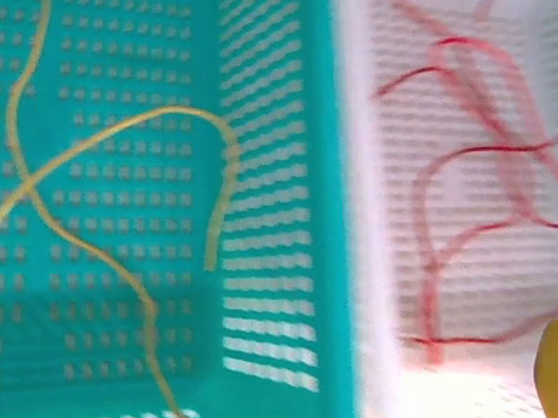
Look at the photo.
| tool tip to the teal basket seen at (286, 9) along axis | 0.221 meters |
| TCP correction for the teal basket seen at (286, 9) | 0.015 meters to the right, 0.006 meters up |
